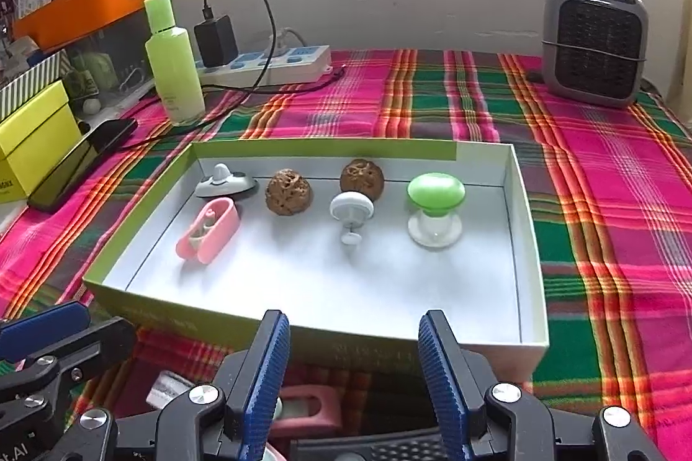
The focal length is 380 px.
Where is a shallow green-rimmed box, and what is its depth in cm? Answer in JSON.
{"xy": [530, 244], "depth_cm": 17.2}
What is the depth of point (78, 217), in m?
0.296
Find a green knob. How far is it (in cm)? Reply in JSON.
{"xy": [435, 197], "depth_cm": 20.4}
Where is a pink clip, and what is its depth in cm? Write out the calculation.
Position in the image: (208, 231)
Endpoints: (188, 261), (233, 201)
Span in the image = sqrt((233 - 188)^2 + (261 - 201)^2) = 75 px
Real span ≈ 4.9 cm
Distance from the camera = focal length * real span / span in the image = 380 * 4.9 / 75 = 24.8 cm
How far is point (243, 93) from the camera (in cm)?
44.2
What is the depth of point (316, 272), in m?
0.217
